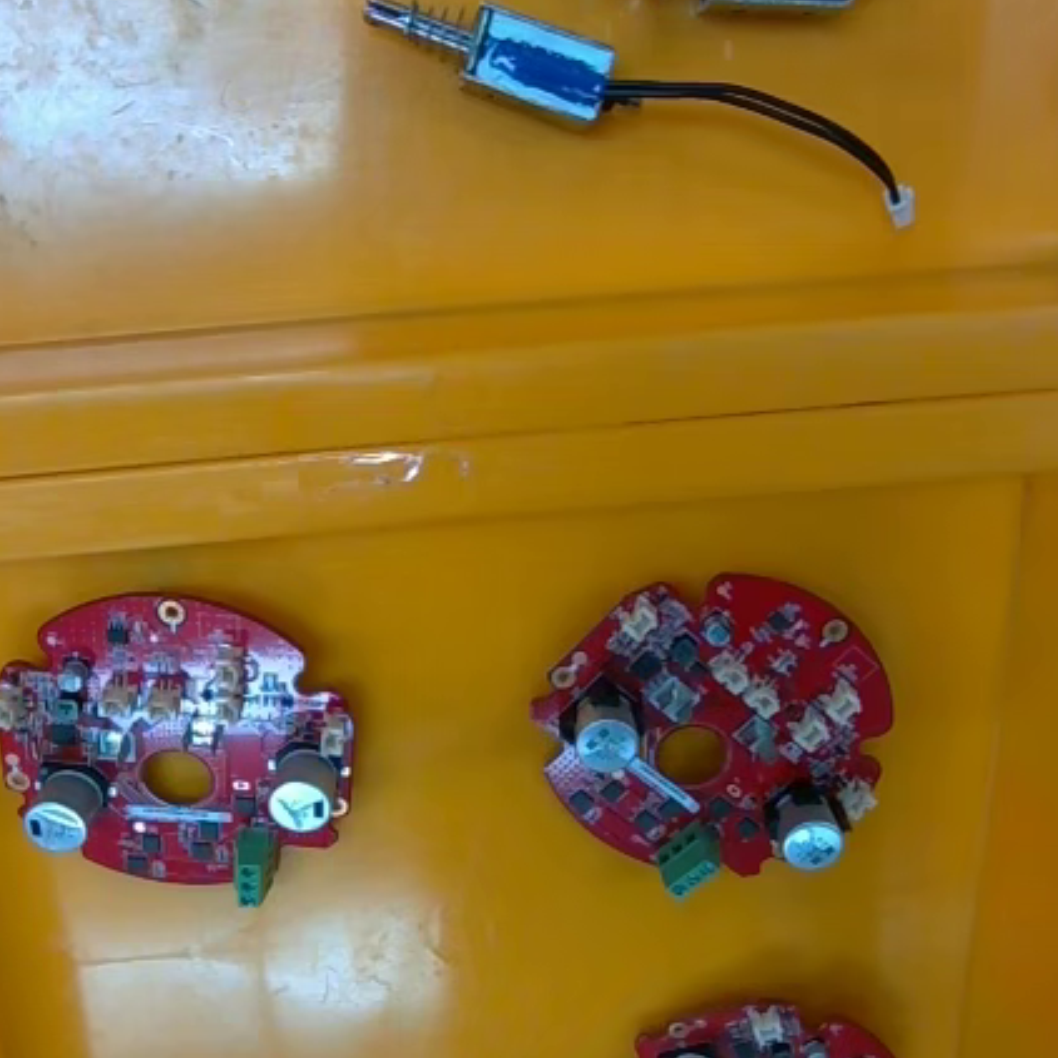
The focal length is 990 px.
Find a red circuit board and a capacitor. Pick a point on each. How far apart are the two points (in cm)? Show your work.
Red circuit board: at (773, 675), depth ≈ 25.2 cm
Capacitor: at (66, 808), depth ≈ 24.5 cm
Gap in the image plane ≈ 18.1 cm
Depth gap = 25.2 − 24.5 = 0.7 cm
Total distance = √(gap in the image plane² + depth gap²) = √(18.1² + 0.7²) = 18.1 cm
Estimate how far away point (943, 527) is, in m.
0.25
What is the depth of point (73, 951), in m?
0.29
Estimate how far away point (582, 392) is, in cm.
17.6
